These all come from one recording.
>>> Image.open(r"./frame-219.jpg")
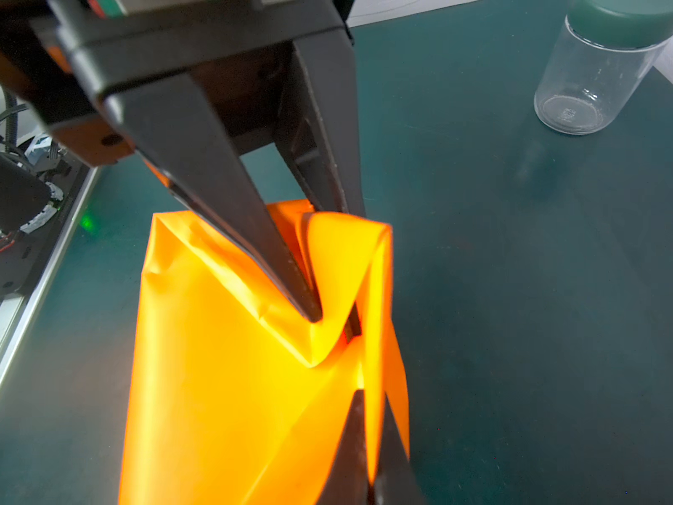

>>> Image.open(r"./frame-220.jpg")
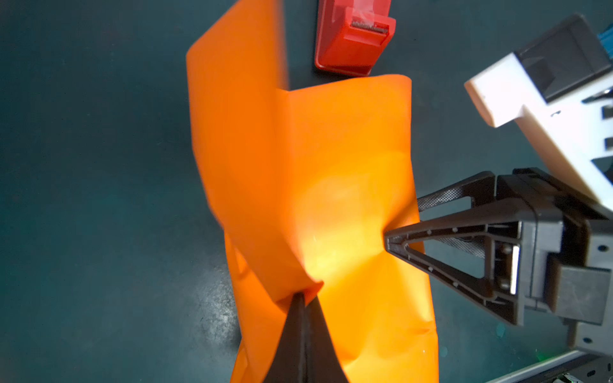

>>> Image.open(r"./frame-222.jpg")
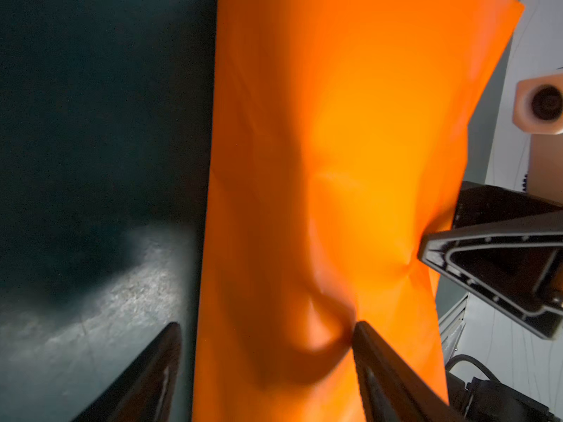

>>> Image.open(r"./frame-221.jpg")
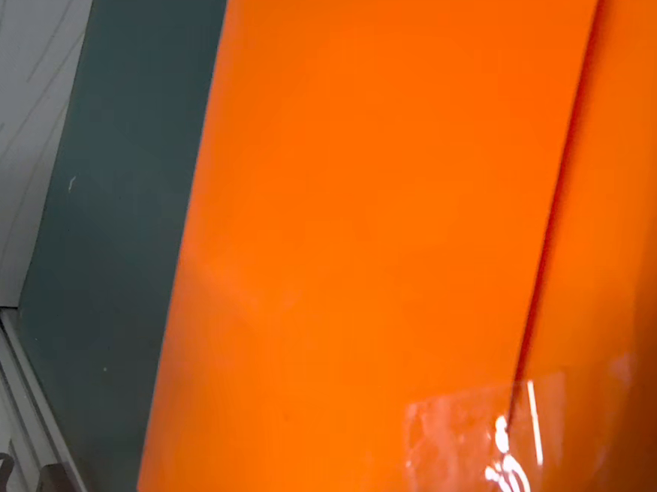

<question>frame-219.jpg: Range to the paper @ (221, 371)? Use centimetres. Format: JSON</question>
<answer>{"estimate_cm": 12.2}</answer>
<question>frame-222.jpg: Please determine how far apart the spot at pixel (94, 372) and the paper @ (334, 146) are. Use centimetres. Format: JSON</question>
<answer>{"estimate_cm": 13.9}</answer>
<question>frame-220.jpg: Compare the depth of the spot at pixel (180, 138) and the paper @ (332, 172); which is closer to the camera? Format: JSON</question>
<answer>{"estimate": "paper @ (332, 172)"}</answer>
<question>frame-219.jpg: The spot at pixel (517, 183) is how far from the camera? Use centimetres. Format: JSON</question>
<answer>{"estimate_cm": 27.1}</answer>
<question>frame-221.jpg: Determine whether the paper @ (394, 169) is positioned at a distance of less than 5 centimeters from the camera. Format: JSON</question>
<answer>{"estimate": false}</answer>
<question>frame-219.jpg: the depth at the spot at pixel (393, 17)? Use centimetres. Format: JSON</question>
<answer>{"estimate_cm": 45.2}</answer>
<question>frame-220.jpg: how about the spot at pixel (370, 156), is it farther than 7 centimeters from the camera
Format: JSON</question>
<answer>{"estimate": true}</answer>
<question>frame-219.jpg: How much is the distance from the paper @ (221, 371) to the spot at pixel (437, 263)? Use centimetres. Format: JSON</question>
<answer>{"estimate_cm": 19.3}</answer>
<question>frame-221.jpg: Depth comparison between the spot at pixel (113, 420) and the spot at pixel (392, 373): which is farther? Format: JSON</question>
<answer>{"estimate": "spot at pixel (113, 420)"}</answer>
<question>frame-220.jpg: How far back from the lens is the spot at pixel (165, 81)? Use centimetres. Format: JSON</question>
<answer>{"estimate_cm": 20.0}</answer>
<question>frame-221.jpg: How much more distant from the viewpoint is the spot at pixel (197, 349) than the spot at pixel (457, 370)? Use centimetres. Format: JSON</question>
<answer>{"estimate_cm": 6.8}</answer>
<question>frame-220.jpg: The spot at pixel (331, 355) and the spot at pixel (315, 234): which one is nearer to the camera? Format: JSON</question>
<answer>{"estimate": "spot at pixel (331, 355)"}</answer>
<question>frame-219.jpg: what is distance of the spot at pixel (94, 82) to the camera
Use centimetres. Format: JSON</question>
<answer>{"estimate_cm": 7.2}</answer>
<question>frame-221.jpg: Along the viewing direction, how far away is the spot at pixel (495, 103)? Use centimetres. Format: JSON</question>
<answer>{"estimate_cm": 7.9}</answer>
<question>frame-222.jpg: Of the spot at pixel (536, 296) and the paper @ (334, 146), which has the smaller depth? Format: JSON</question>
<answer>{"estimate": "paper @ (334, 146)"}</answer>
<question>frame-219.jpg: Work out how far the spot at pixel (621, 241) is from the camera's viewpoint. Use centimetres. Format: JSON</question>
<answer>{"estimate_cm": 22.4}</answer>
